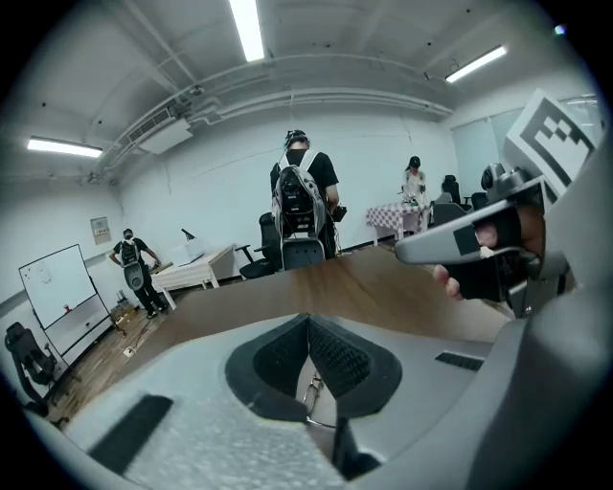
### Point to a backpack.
(299, 196)

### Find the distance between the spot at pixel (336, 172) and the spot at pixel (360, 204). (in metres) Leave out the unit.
0.72

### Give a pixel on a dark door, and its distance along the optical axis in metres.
Can't see any dark door.

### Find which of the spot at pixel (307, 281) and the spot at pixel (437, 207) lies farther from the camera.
spot at pixel (437, 207)

